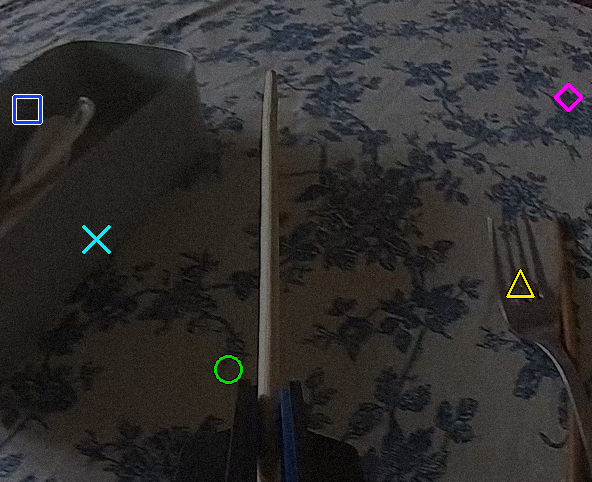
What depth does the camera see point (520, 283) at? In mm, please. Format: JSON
{"value_mm": 215}
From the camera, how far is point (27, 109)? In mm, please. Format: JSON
{"value_mm": 284}
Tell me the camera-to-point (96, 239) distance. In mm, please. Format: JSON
{"value_mm": 221}
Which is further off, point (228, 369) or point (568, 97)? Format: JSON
{"value": "point (568, 97)"}
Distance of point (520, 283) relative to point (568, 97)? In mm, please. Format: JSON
{"value_mm": 198}
